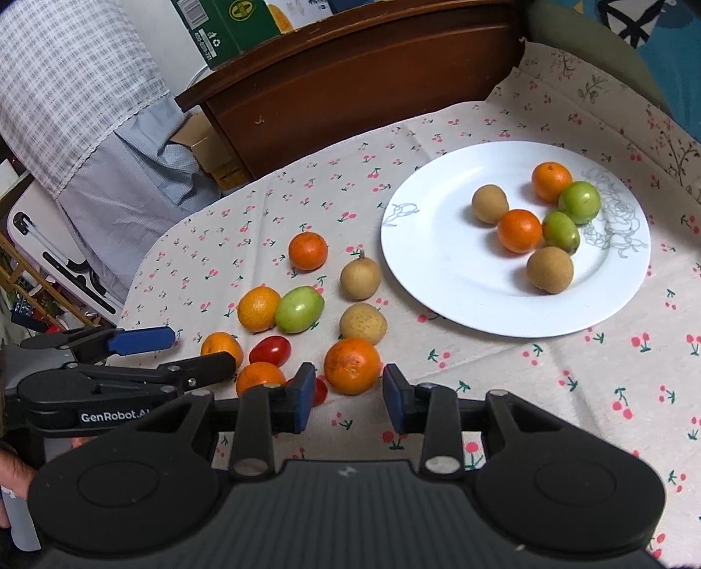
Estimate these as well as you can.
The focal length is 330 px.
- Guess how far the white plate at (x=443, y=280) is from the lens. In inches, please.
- 7.9 inches
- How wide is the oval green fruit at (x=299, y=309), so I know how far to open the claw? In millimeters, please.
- 37 millimeters
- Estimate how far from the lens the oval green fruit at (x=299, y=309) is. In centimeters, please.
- 22.1 centimeters
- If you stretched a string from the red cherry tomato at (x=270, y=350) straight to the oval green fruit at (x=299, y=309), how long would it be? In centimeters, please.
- 3.4 centimeters
